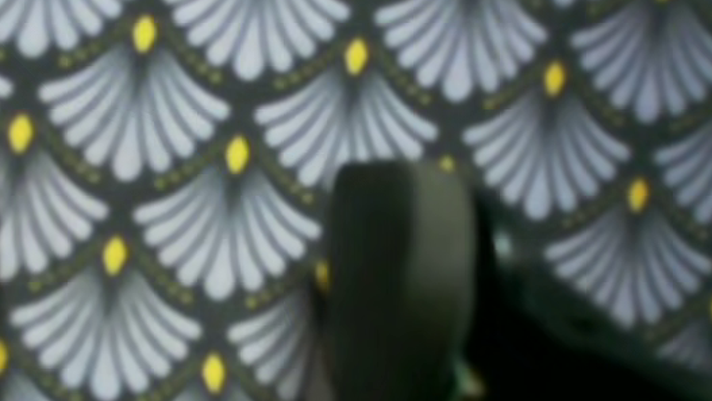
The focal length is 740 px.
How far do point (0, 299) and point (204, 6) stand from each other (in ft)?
0.210

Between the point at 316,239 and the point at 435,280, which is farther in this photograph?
the point at 316,239

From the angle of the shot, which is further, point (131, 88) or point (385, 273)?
point (131, 88)

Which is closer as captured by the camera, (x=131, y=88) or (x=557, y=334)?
(x=557, y=334)

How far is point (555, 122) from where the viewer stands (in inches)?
6.05

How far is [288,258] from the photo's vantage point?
0.445ft

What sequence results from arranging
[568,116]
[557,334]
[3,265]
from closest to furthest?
[557,334]
[3,265]
[568,116]

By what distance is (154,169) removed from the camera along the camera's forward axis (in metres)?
0.128

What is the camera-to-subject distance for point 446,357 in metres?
0.087

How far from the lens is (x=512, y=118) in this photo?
5.93 inches

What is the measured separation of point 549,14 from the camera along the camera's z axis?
15.4 centimetres

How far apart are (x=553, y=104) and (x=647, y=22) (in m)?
0.025

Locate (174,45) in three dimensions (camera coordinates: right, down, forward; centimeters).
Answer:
(-3.3, -2.8, 13.1)

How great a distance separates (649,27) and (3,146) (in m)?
0.124

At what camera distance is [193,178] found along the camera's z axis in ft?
0.428

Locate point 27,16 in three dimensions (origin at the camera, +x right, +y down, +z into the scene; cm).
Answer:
(-5.7, -3.3, 12.2)

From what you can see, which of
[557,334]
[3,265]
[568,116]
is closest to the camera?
[557,334]

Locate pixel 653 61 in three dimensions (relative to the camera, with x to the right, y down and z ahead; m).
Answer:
(0.054, -0.026, 0.161)

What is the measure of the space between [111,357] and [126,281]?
14 millimetres

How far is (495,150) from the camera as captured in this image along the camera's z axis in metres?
0.149

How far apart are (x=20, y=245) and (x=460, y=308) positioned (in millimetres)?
77

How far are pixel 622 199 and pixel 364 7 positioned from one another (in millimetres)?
62

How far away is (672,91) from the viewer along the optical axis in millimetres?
162
